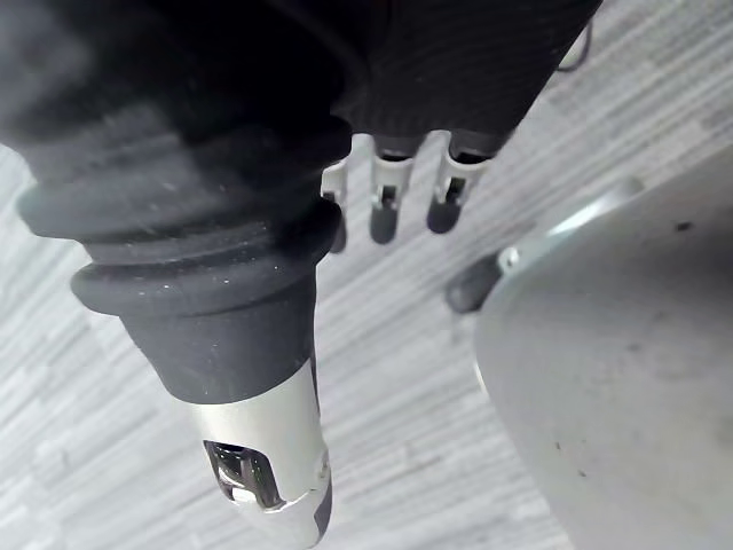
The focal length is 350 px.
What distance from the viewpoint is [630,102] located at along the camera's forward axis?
0.477 metres

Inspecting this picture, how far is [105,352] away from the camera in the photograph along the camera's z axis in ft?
2.652

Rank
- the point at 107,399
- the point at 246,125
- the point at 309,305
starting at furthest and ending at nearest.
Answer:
the point at 107,399 → the point at 309,305 → the point at 246,125

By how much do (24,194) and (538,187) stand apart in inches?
22.66

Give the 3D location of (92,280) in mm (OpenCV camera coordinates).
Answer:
(-51, -2, 67)

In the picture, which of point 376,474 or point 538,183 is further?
point 376,474

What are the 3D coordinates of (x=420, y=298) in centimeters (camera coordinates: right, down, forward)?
(10.6, 1.6, 57.5)

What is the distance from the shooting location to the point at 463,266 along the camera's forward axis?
0.552 m

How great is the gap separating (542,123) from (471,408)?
0.449 m

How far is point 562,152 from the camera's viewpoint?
1.655 feet

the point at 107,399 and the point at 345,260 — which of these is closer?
the point at 345,260

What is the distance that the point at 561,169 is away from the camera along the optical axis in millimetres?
505

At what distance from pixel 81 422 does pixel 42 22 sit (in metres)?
1.067

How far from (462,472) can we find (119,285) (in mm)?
619

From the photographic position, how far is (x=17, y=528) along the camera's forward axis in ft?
3.139

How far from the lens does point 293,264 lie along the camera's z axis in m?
0.069

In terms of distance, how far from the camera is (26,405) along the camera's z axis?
0.918 m

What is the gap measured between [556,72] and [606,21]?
0.093m

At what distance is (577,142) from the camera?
19.62 inches

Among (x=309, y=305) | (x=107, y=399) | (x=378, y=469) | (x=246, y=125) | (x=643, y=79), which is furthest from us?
(x=107, y=399)

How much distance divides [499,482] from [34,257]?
1179 millimetres

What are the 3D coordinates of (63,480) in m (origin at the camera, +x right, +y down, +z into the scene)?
(-0.754, 0.493, 0.876)

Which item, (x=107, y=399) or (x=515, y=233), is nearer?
(x=515, y=233)
